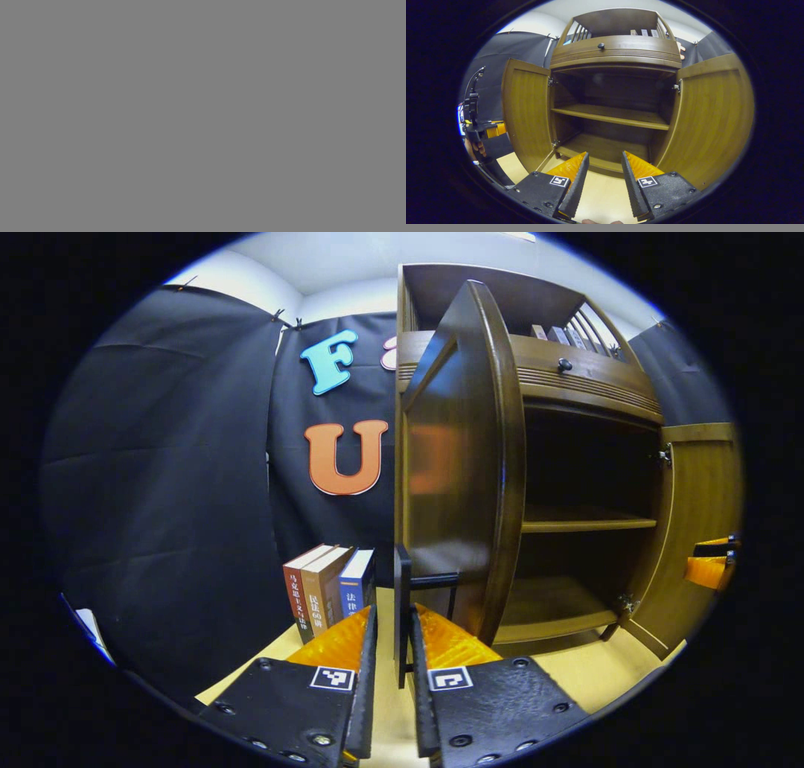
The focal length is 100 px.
The distance separating the spot at (534,137) and the shoe cabinet at (616,51) is roughly 50 centimeters.
Seen from the camera, the shoe cabinet at (616,51) lies at a depth of 27 centimeters.
From the camera's viewpoint, the closer of the spot at (530,79) and the spot at (534,137) is the spot at (530,79).
In the real scene, the spot at (530,79) and the spot at (601,66) are separated by 27 centimeters, point to point.
The estimated depth of the spot at (541,124) from the camera is 38 centimeters.
Relative to the camera, the spot at (541,118) sits at a depth of 37 centimeters.
